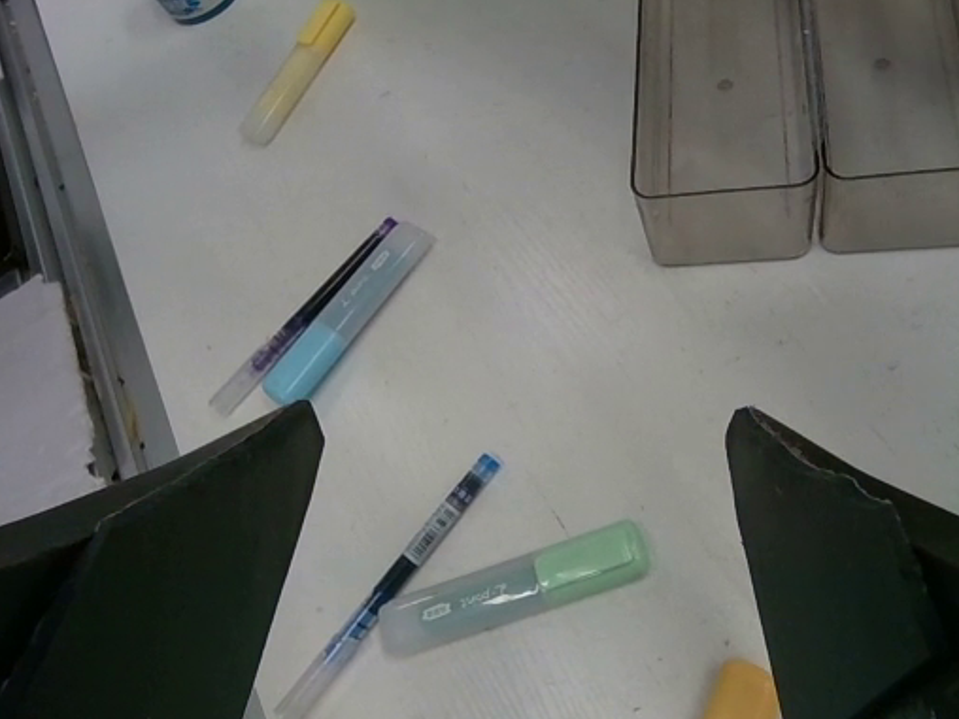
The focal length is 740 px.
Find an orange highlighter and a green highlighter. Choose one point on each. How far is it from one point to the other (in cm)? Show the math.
Orange highlighter: pixel (739, 718), depth ≈ 26.2 cm
Green highlighter: pixel (584, 567), depth ≈ 30.2 cm
Offset across the image ≈ 6.9 cm
Depth offset = 30.2 - 26.2 = 4.0 cm
Total distance = √(offset across the image² + depth offset²) = √(6.9² + 4.0²) = 8.0 cm
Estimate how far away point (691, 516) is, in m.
0.313
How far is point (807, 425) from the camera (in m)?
0.317
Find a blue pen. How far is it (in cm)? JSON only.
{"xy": [336, 653], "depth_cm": 32.2}
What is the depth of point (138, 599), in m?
0.087
